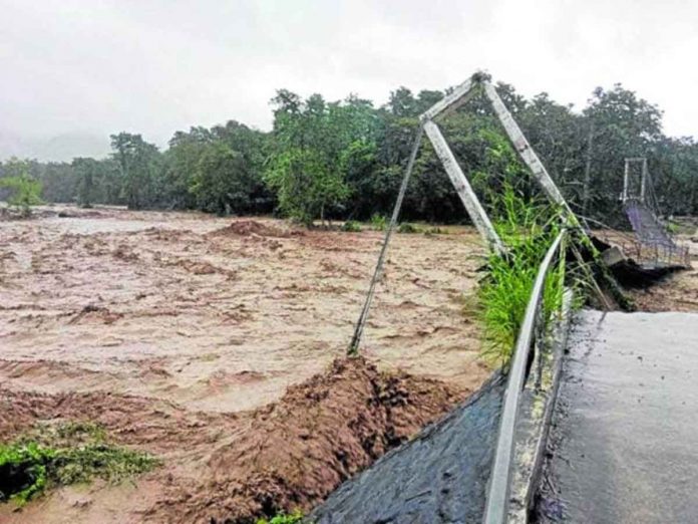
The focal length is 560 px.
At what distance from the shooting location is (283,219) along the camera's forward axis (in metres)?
29.8

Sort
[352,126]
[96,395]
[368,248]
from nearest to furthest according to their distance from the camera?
[96,395], [368,248], [352,126]

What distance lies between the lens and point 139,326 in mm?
7645

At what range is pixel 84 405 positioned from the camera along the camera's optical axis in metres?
4.73

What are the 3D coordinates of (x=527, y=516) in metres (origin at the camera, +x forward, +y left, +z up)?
(1.62, -0.52, -0.74)

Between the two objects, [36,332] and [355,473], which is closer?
[355,473]

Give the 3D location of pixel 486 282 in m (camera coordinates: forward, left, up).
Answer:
(4.89, -1.21, -0.18)

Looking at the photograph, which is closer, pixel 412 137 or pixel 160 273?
pixel 160 273

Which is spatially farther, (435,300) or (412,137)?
(412,137)

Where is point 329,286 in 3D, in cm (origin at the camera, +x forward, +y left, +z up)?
(1093, 38, -48)

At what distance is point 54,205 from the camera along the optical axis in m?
49.5

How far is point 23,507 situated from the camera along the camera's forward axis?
10.3ft

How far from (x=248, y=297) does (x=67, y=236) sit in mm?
13670

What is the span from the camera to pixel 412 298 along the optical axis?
9812 mm

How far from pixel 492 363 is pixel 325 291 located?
223 inches

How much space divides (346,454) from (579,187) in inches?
869

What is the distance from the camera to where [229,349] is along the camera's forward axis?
6.57m

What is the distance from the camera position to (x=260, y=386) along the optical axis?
5.34m

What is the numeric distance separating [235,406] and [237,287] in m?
6.19

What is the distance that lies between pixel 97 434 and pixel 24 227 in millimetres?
23770

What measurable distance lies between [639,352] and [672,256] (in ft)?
32.4

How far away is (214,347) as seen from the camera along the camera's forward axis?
6.66 meters

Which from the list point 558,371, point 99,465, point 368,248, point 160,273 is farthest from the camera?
point 368,248
